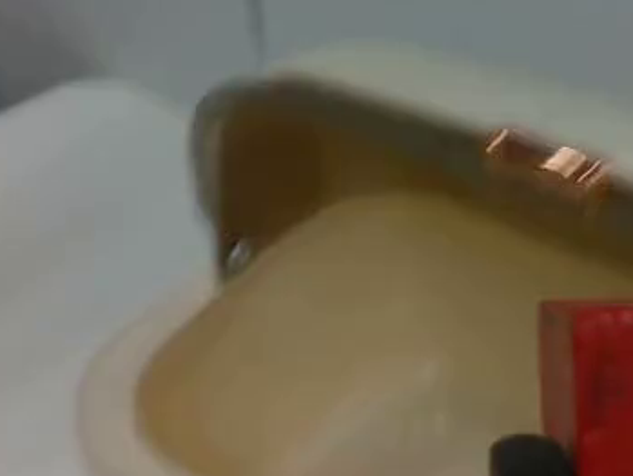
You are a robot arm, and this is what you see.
Input: What is the distance between pixel (x=599, y=458) and pixel (x=575, y=406), measured point to point (m)? Format: JSON
Output: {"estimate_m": 0.005}
Input: How much distance separates the camera from pixel (x=66, y=49) (m)? Format: JSON
Output: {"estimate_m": 0.968}
Input: Is pixel (x=599, y=458) nearer to the camera than pixel (x=289, y=213), or the other way round? Format: JSON
Output: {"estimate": "pixel (x=599, y=458)"}
Input: Of the two, pixel (x=31, y=329) and pixel (x=575, y=406), which one is farther back? Format: JSON
Output: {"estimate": "pixel (x=31, y=329)"}
Input: Is pixel (x=95, y=369) or is pixel (x=26, y=335) the farther one from the camera? Format: JSON
Output: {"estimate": "pixel (x=26, y=335)"}
